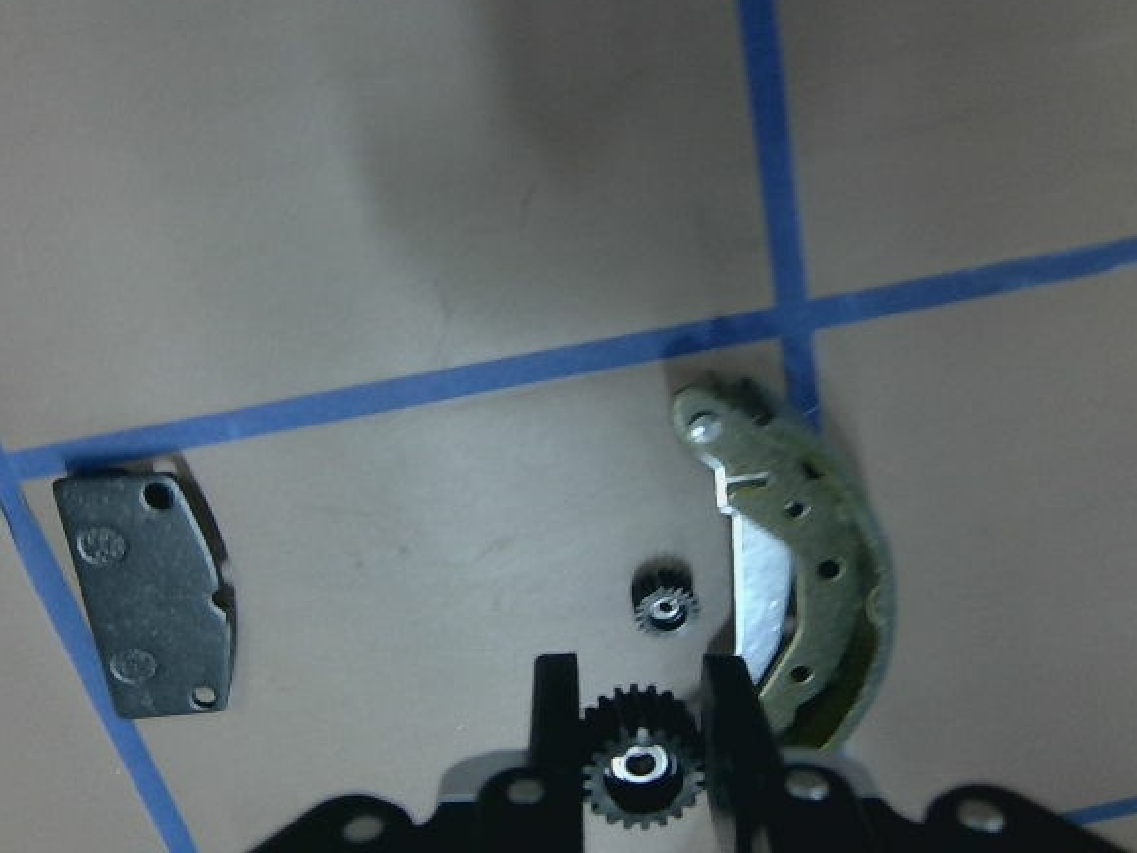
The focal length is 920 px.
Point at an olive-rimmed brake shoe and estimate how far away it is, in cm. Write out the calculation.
Position in the image: (802, 576)
Opposite edges: (734, 573), (880, 534)
Size in the image = sqrt((880 - 734)^2 + (573 - 534)^2) = 151 px
Physical size ≈ 4.6 cm
Distance = focal length * physical size / size in the image = 920 * 4.6 / 151 = 28.0 cm
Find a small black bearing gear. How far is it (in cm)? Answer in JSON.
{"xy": [635, 767], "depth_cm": 15.6}
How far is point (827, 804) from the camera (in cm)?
11.3
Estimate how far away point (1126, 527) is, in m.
0.311
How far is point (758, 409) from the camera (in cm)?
27.2
